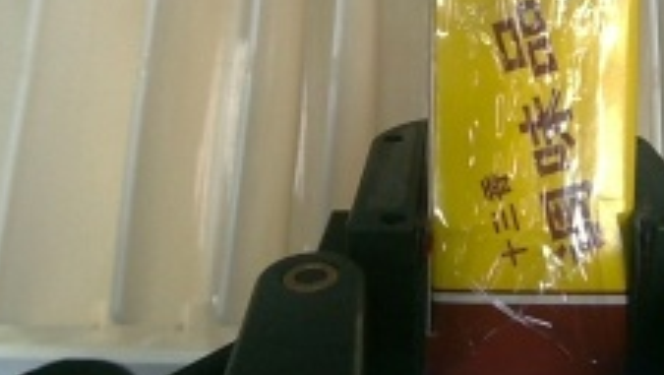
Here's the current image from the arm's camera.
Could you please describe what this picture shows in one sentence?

A dark gripper is around a shiny yellow and dark red package with Chinese characters on it, in front of a pale, ridged surface.

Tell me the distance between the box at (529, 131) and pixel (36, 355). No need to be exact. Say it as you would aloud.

Fourteen centimetres

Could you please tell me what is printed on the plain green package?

It's yellow and red, with Chinese characters.

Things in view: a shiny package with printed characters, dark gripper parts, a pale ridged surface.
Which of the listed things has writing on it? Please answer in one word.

Package

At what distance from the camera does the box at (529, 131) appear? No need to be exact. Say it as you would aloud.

Seven centimetres

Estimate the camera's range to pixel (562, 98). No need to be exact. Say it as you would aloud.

Seven centimetres

